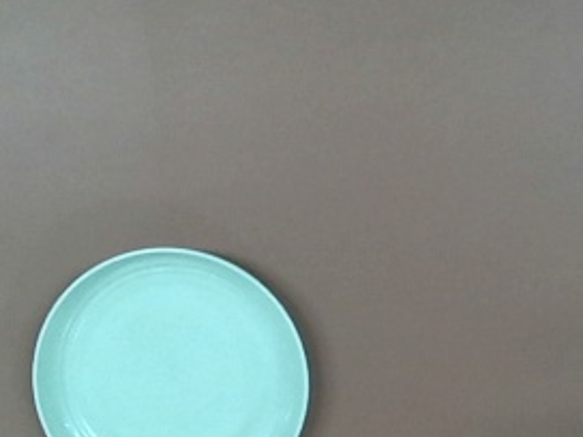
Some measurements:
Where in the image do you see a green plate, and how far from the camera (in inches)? 172,384, 24 in
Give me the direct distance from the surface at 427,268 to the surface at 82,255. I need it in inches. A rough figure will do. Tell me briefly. I'd say 10 in.
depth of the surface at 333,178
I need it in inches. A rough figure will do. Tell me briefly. 23 in or so.
